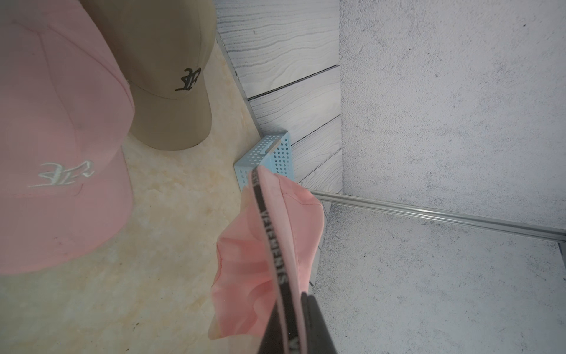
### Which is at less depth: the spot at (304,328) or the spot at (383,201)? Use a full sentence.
In the comparison between the spot at (304,328) and the spot at (383,201), the closer to the camera is the spot at (304,328).

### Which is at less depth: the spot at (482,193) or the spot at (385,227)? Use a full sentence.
In the comparison between the spot at (482,193) and the spot at (385,227), the closer to the camera is the spot at (482,193).

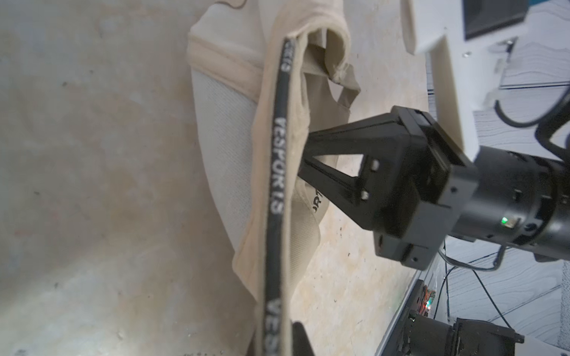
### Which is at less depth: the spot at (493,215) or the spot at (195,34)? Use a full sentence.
In the comparison between the spot at (493,215) and the spot at (195,34), the closer to the camera is the spot at (195,34).

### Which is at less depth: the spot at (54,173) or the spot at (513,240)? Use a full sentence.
In the comparison between the spot at (54,173) and the spot at (513,240), the closer to the camera is the spot at (54,173).

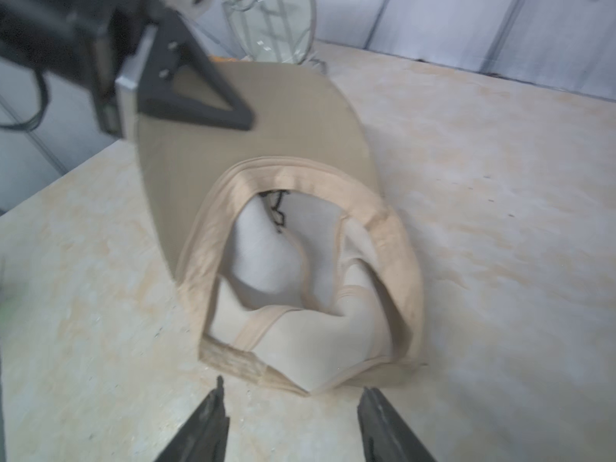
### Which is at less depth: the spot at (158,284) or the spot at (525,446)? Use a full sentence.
In the comparison between the spot at (158,284) and the spot at (525,446), the closer to the camera is the spot at (525,446).

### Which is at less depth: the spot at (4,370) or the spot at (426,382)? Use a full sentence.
In the comparison between the spot at (4,370) and the spot at (426,382), the closer to the camera is the spot at (426,382).

